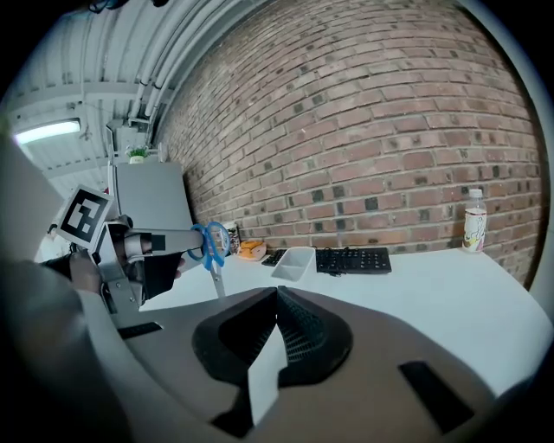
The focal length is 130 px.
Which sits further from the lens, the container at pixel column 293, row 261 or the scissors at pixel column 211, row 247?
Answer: the container
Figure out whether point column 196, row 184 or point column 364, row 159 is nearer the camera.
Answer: point column 364, row 159
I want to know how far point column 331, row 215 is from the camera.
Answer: 44.8 cm
